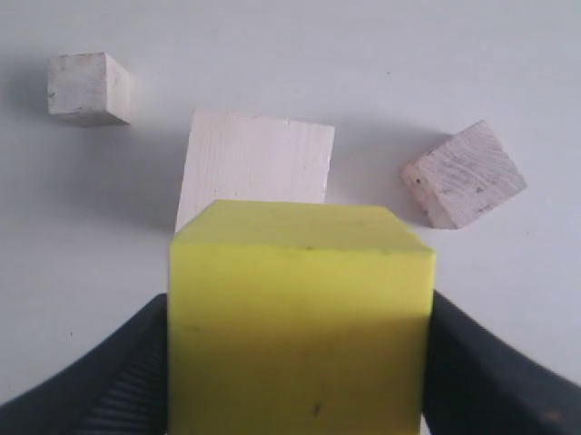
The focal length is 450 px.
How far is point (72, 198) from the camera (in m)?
0.33
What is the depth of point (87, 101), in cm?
29.2
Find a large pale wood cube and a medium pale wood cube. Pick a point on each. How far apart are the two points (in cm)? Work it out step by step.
Large pale wood cube: at (242, 156), depth ~ 24.5 cm
Medium pale wood cube: at (463, 178), depth ~ 26.9 cm
Difference in the image plane ~ 13.0 cm
Depth difference = 26.9 - 24.5 = 2.4 cm
Distance = sqrt(difference in the image plane**2 + depth difference**2) = sqrt(13.0**2 + 2.4**2) = 13.2 cm
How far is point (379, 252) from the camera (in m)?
0.09
